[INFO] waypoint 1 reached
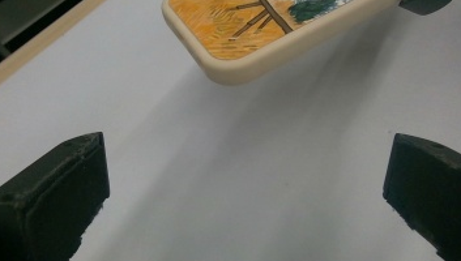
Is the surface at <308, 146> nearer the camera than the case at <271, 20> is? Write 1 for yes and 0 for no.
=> 0
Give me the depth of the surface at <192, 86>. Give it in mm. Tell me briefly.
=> I'd estimate 244 mm.
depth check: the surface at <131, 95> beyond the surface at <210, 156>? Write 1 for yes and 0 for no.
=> 1
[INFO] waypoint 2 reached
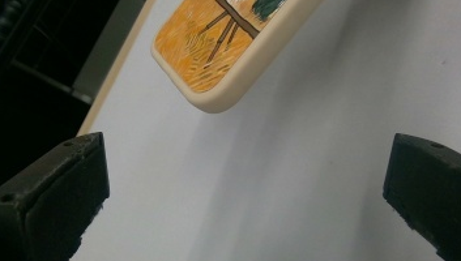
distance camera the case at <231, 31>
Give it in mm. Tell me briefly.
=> That's 117 mm.
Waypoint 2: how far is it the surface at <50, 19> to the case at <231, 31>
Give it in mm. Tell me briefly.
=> It's about 1935 mm.
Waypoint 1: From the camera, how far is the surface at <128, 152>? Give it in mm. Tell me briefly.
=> Around 218 mm.
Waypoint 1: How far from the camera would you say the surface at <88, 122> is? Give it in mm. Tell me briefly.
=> 246 mm from the camera.
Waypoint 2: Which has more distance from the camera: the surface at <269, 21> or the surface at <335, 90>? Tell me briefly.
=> the surface at <335, 90>
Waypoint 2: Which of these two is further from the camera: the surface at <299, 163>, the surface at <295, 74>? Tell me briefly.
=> The surface at <295, 74> is further.
